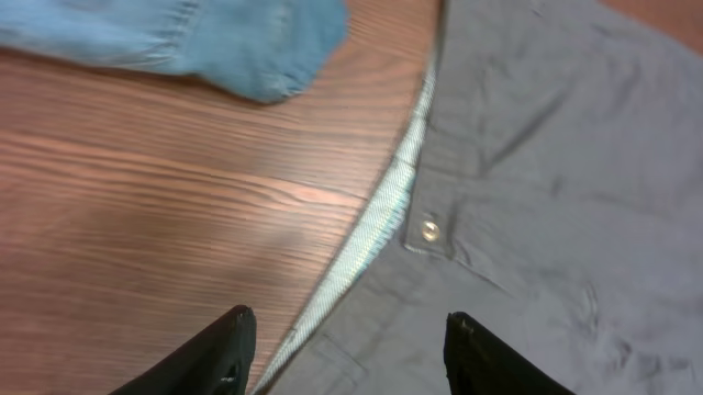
How far in front of the tool tip does the grey fabric at pixel [557, 191] sit along the gripper's axis, ignoring sideways offset?
Options: 16 centimeters | 24 centimeters
Answer: 24 centimeters
The grey fabric at pixel [557, 191], left or right of the fingertips, and how much?
Options: left: 20 centimeters | right: 20 centimeters
Answer: right: 20 centimeters
